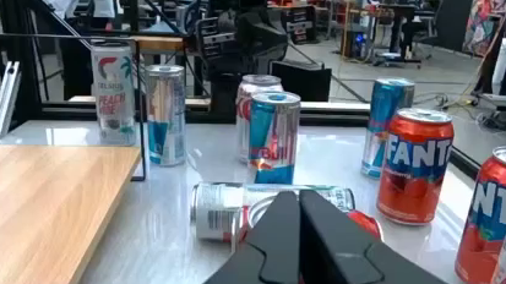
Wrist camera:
Operator: If the silver can at pixel (166, 75) were pushed sideways until it fit snugly against the red Fanta can at pixel (419, 143), which way would it travel in the photo, right or left?
a) left
b) right
Robot: b)
Operator: If the pale can at pixel (112, 55) stays put and the red Fanta can at pixel (419, 143) is nudged so they touch, which way is the red Fanta can at pixel (419, 143) nudged, left or right, as the camera sees it?
a) left
b) right
Robot: a)
Operator: Which side of the frame should the arm head for if it wants to touch the pale can at pixel (112, 55): right or left?
a) right
b) left
Robot: b)
